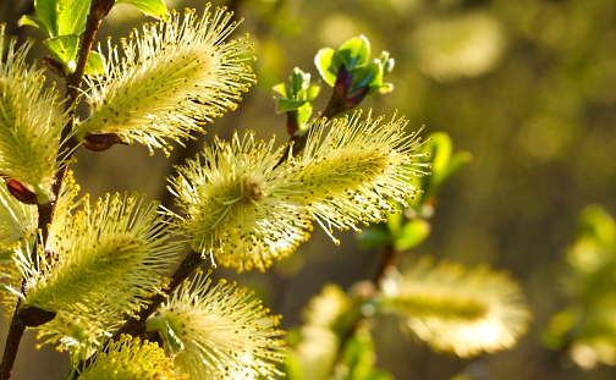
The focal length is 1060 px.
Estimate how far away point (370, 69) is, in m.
0.205
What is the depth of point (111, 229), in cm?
18.8
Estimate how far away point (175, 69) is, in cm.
19.0
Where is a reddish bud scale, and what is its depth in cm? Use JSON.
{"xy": [102, 141], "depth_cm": 18.4}
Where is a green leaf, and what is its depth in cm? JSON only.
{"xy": [64, 50], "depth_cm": 18.4}
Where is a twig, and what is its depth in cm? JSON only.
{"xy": [154, 302], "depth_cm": 19.2}
